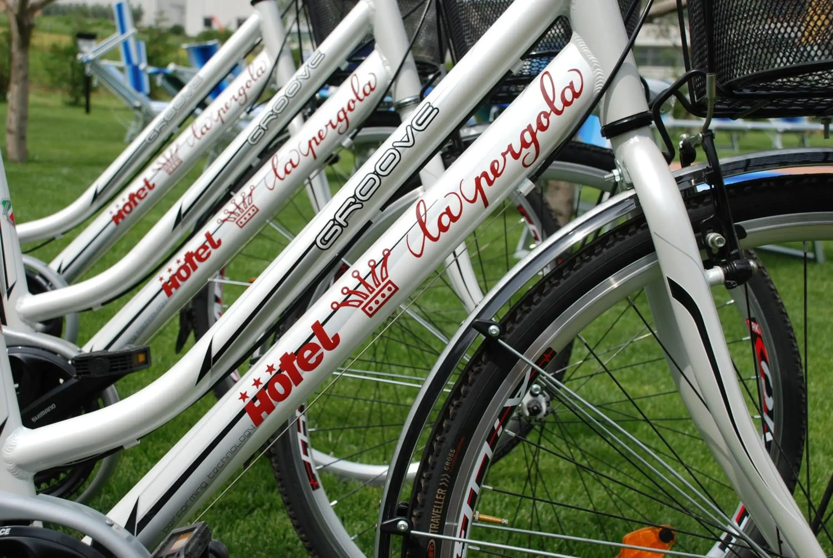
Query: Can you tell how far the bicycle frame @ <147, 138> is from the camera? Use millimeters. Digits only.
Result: 2084
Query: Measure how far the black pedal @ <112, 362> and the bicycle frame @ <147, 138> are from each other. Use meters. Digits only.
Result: 0.638
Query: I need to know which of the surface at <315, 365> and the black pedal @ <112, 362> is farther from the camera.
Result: black pedal @ <112, 362>
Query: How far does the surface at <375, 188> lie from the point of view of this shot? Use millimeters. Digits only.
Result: 1366
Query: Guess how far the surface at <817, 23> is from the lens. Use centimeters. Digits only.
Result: 116.6
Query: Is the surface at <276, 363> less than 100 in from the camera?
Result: Yes
